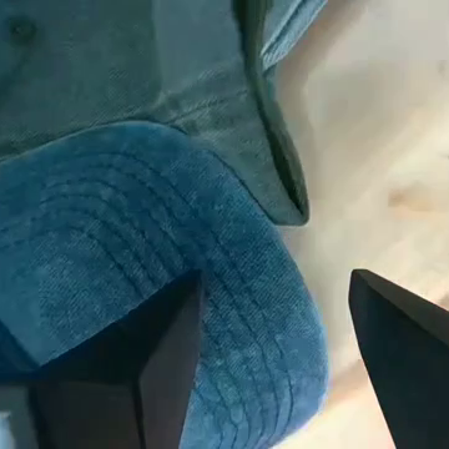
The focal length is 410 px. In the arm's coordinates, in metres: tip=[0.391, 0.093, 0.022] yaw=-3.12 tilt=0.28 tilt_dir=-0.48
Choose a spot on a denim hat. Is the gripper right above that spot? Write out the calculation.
Denim hat: pixel (0, 74)
Spot straight below the gripper: (290, 280)
Gap right in the image ≈ -0.100 m
Gap up in the image ≈ 0.061 m
Image right, in the arm's axes = (cos(yaw), sin(yaw)) = (cos(-3.12), sin(-3.12)) = (-1.000, -0.022)
Image up, in the arm's axes = (-sin(yaw), cos(yaw)) = (0.022, -1.000)
Move = gap right × image right + gap up × image up = -0.100 × (-1.000, -0.022) + 0.061 × (0.022, -1.000) = (0.101, -0.059) m
New position = tip + move = (0.391, 0.093) + (0.101, -0.059) = (0.492, 0.034) m
Distance to move = √(0.101² + (-0.059)²) = 0.117 m
Lined up (within 0.02 m)? 0.117 ≥ 0.02, so no
